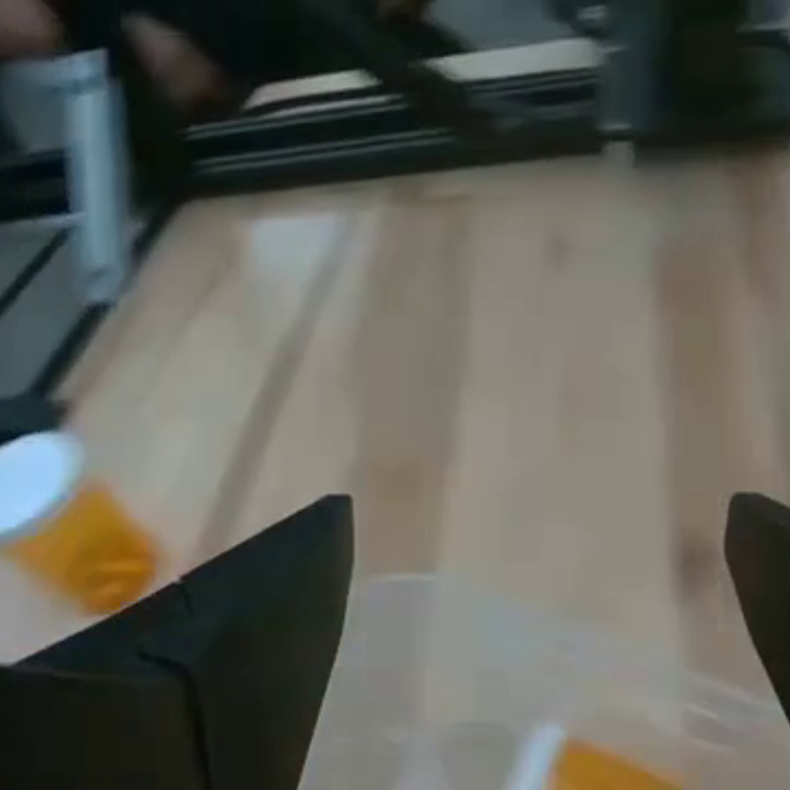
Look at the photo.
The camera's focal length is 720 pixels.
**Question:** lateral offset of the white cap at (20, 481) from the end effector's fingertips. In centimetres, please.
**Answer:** 16.9 centimetres to the left

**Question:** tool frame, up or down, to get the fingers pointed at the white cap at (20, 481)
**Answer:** down

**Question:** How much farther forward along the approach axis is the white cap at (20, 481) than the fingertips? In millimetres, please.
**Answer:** approx. 125 millimetres

